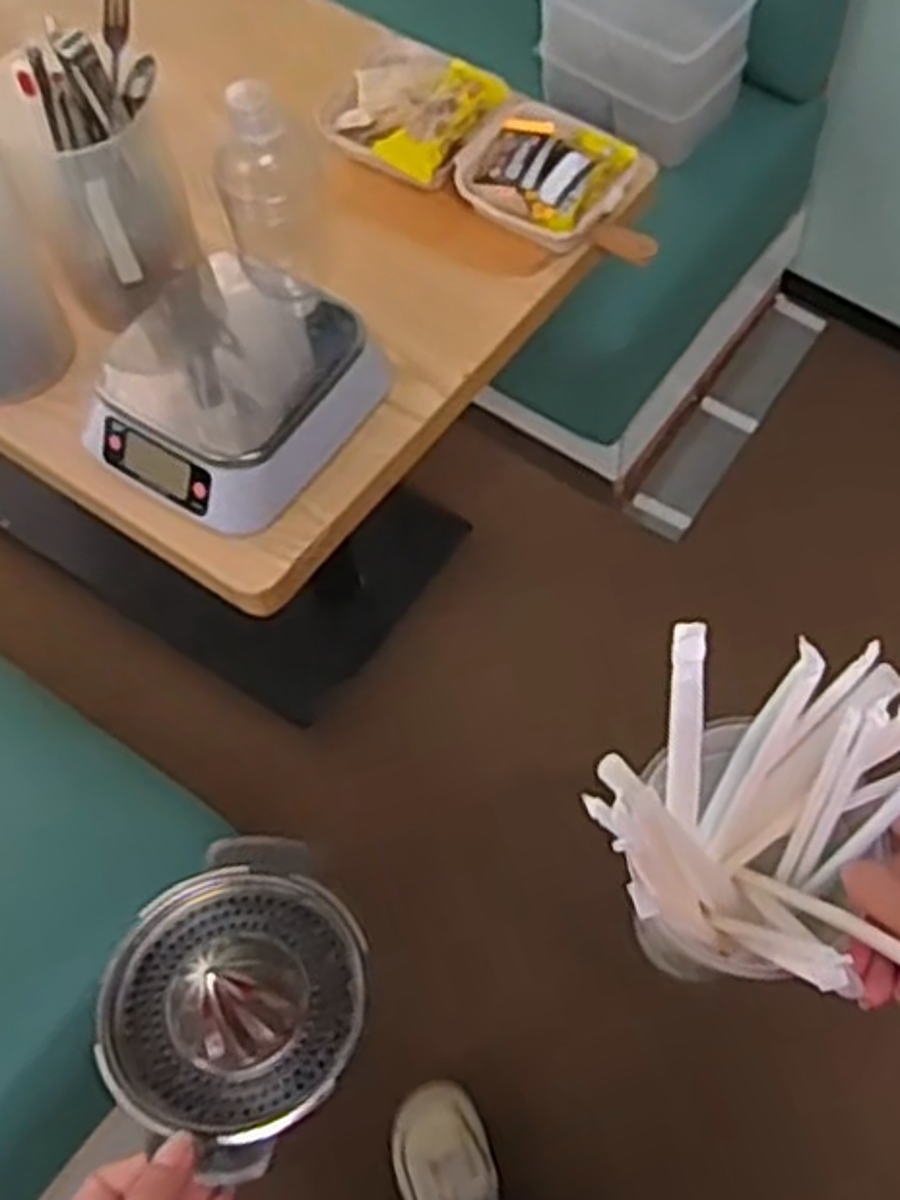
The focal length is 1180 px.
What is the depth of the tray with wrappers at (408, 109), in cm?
108.9
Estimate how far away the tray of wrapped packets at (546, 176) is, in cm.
107.1
